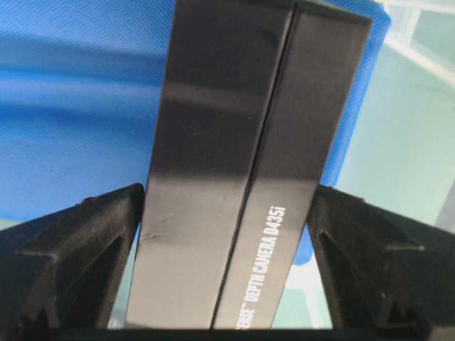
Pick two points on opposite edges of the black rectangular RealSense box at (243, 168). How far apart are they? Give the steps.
Physical size ≈ 5.0 cm
Opposite edges: (152, 154), (317, 180)
Apparent size = sqrt((317 - 152)^2 + (180 - 154)^2) = 167 px
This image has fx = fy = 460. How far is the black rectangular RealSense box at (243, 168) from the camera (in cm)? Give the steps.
Depth = focal length * physical size / apparent size = 460 * 5.0 / 167 = 13.8 cm
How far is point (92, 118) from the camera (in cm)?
22.9
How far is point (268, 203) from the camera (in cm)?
14.3
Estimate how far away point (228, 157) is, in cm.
13.7
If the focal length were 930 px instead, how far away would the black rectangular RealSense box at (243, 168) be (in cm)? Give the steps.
Depth = focal length * physical size / apparent size = 930 * 5.0 / 167 = 27.8 cm
